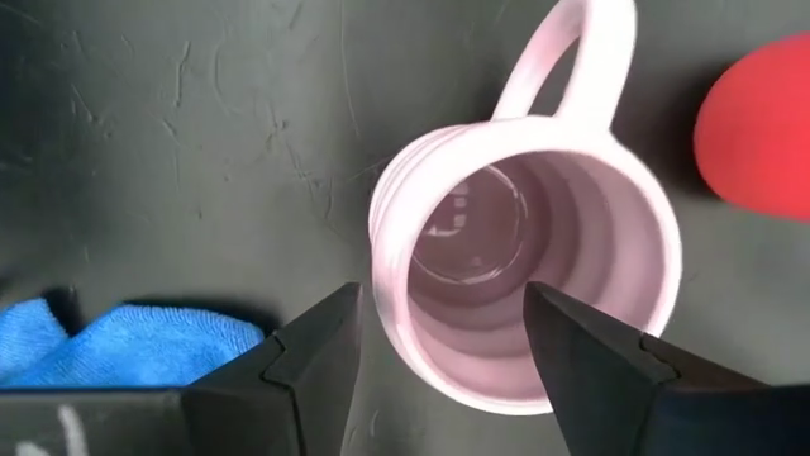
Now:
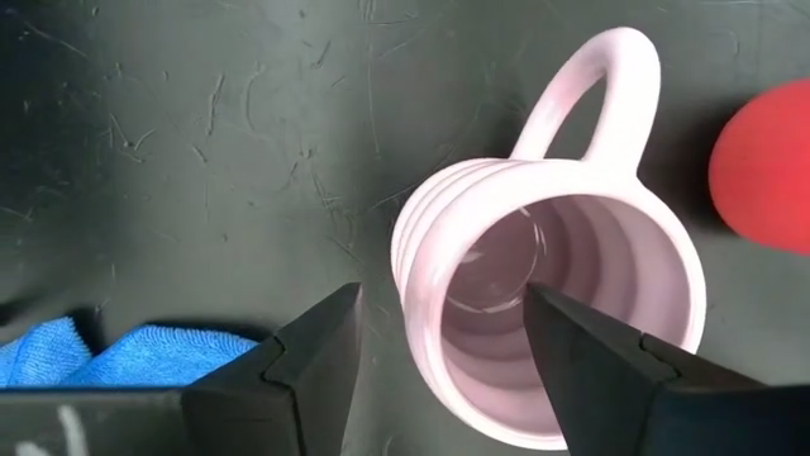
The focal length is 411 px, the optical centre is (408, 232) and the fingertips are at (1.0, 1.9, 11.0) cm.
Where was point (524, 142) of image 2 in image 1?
[503, 105]
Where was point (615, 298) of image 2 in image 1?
[593, 267]
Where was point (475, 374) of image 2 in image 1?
[453, 344]
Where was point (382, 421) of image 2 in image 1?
[369, 394]
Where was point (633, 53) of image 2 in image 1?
[607, 3]
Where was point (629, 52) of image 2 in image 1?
[603, 2]
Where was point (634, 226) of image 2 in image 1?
[610, 186]
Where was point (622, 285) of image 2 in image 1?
[599, 253]
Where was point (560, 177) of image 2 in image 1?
[529, 132]
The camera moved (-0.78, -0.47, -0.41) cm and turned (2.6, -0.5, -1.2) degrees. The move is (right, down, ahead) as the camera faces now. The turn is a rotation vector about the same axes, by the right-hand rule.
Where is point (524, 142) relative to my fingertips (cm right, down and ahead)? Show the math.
Match in image 1: (503, 105)
Lens distortion: small
With the camera's turn undone = (503, 105) rotated by (-2.6, 0.5, 1.2) degrees = (508, 127)
Shift in x = 508 - 524 = -16 px
Pixels from centre = 508 - 408 = 100 px
Depth = (focal length × move right - pixels from centre × move ahead) / shift = (411 × (-0.78) - 100 × (-0.41)) / (-16) = (-320.58 - (-41)) / (-16) = -279.58 / (-16) = 17.5 cm
Right of the camera = (x - centre x) × depth / focal length = (524 - 408) × 17.5 / 411 = 4.9 cm
Down from the camera = (y - centre y) × depth / focal length = (142 - 232) × 17.5 / 411 = -3.8 cm
Offset = (right, down, depth) - fingertips = (4.9, -3.8, 17.5) - (1.0, 1.9, 11.0) = (3.9, -5.7, 6.5) cm
Would the fingertips close on that exact spot? no
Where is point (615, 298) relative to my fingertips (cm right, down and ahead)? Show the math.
Match in image 1: (593, 267)
Lens distortion: small
With the camera's turn undone = (593, 267) rotated by (-2.6, 0.5, 1.2) degrees = (597, 290)
Shift in x = 597 - 615 = -18 px
Pixels from centre = 597 - 408 = 189 px
Depth = (focal length × move right - pixels from centre × move ahead) / shift = (411 × (-0.78) - 189 × (-0.41)) / (-18) = (-320.58 - (-77.49)) / (-18) = -243.09 / (-18) = 13.5 cm
Right of the camera = (x - centre x) × depth / focal length = (615 - 408) × 13.5 / 411 = 6.8 cm
Down from the camera = (y - centre y) × depth / focal length = (298 - 232) × 13.5 / 411 = 2.2 cm
Offset = (right, down, depth) - fingertips = (6.8, 2.2, 13.5) - (1.0, 1.9, 11.0) = (5.8, 0.3, 2.5) cm
Would the fingertips close on that exact spot? no
